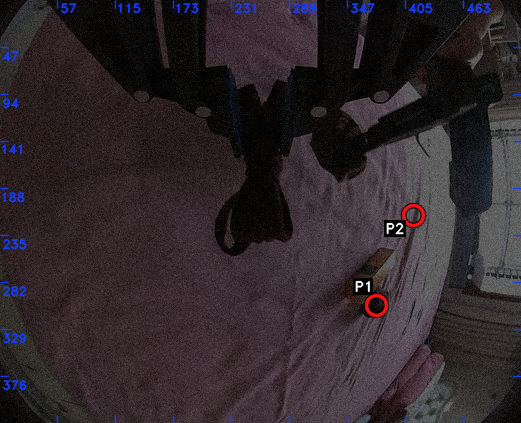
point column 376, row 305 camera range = 30.4 centimeters
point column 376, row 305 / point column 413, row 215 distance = 28.6 centimeters
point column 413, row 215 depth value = 43.6 centimeters
